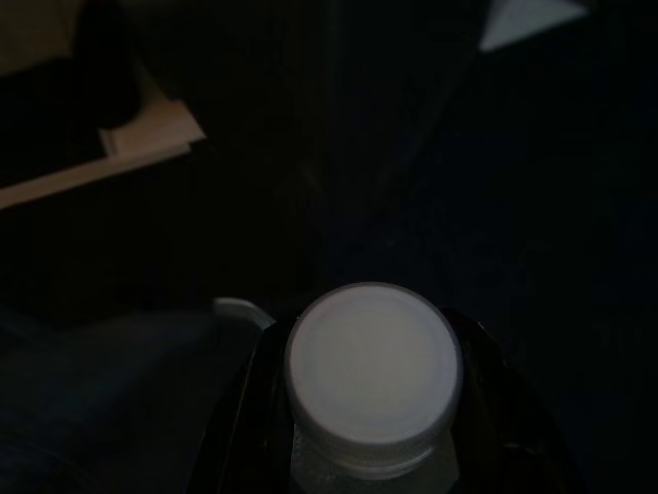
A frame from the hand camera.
What's the depth to the spot at x=380, y=364, in inches? -> 2.9 inches
How far is the spot at x=303, y=377 from where the picture was taken, in inches? -> 2.9 inches
The spot at x=320, y=356 is how far from the camera, in inches? -> 2.9 inches
